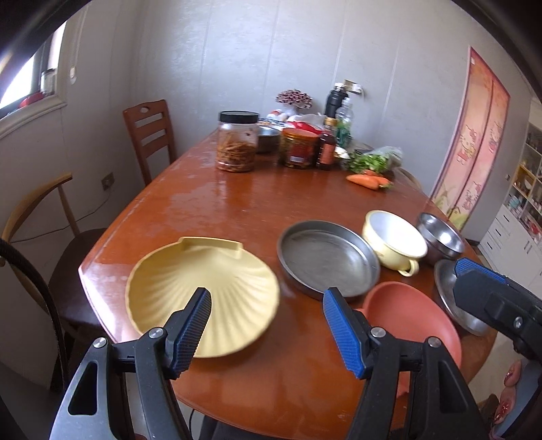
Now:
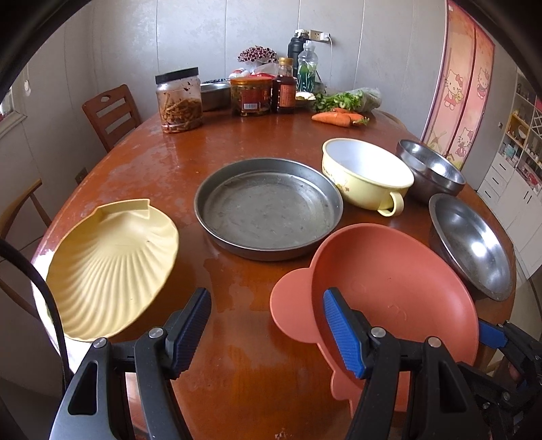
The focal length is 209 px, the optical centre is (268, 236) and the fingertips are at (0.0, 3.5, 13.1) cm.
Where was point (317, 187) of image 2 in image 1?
[358, 250]
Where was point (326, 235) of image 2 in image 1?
[369, 288]
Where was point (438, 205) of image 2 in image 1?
[441, 268]
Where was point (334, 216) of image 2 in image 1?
[371, 274]
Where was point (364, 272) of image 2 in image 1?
[390, 314]
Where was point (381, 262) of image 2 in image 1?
[401, 309]
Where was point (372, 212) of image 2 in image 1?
[394, 271]
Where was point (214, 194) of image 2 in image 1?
[286, 245]
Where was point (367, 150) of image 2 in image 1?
[396, 223]
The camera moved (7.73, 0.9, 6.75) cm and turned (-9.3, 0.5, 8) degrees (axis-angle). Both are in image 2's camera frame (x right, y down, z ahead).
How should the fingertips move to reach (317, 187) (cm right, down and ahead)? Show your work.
Same point in image 1: (358, 250)
Lens distortion: too large to triangulate
Depth by eye ≈ 22.5 cm
Right of the camera ≈ 5.4 cm
Down from the camera ≈ -5.5 cm
Offset = (right, down, depth) - fingertips = (5.4, -5.5, 22.5) - (0.0, 3.5, 13.1) = (5.4, -9.0, 9.4) cm
Is that point where the fingertips would close? no
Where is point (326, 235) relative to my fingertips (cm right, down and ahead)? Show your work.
Same point in image 1: (369, 288)
Lens distortion: too large to triangulate
Depth by eye ≈ 16.1 cm
Right of the camera = (x - centre x) × depth / focal length = (326 - 268) × 16.1 / 209 = 4.5 cm
Down from the camera = (y - centre y) × depth / focal length = (235 - 236) × 16.1 / 209 = -0.1 cm
Offset = (right, down, depth) - fingertips = (4.5, -0.1, 16.1) - (0.0, 3.5, 13.1) = (4.5, -3.6, 3.0) cm
Is that point where the fingertips would close? no
